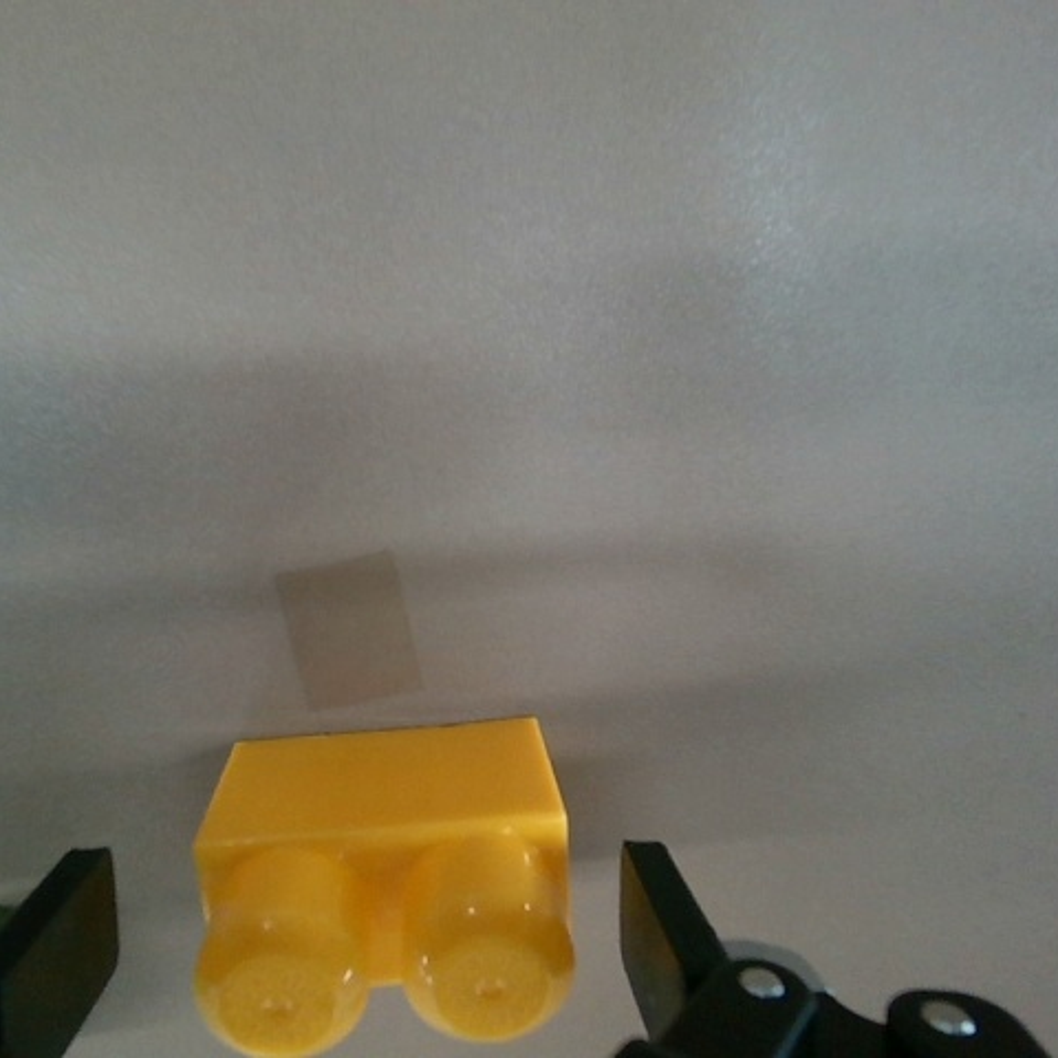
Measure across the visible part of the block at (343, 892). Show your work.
Real size ≈ 6.4 cm
Endpoints: (203, 904), (568, 875)
Size in the image = √((568 − 203)² + (904 − 875)²) = 366 px
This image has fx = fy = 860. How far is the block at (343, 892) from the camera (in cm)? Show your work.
Distance = focal length × real size / size in the image = 860 × 6.4 / 366 = 15.0 cm
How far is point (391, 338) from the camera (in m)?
0.164
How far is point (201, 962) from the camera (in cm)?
13.6
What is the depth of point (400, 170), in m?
0.157
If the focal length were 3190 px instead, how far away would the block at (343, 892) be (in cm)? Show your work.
Distance = focal length × real size / size in the image = 3190 × 6.4 / 366 = 55.8 cm
